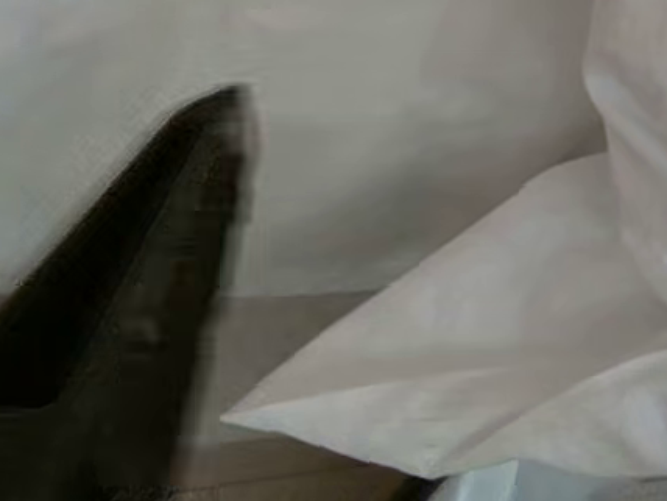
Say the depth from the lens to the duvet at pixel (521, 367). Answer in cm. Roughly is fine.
32 cm
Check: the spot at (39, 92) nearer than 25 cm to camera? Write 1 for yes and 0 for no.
0
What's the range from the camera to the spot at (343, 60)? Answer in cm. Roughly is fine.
32 cm
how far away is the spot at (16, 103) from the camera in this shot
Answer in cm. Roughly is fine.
33 cm
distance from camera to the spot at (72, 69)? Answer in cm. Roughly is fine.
32 cm
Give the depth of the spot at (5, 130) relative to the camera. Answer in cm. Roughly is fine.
34 cm
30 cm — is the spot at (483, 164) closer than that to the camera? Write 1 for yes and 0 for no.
0
